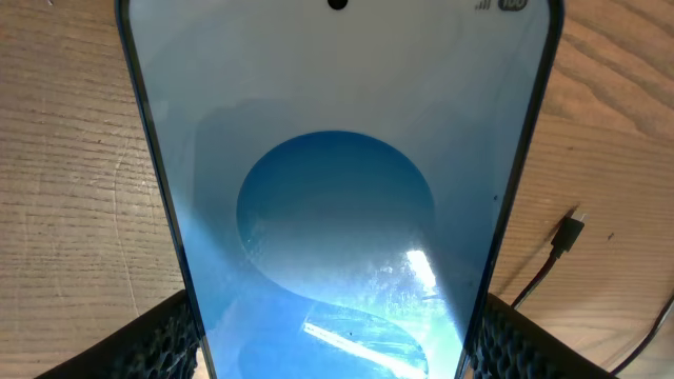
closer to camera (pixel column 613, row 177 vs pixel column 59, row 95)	Pixel column 59, row 95
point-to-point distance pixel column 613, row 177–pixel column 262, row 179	10.3 inches
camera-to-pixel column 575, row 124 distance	8.1 inches
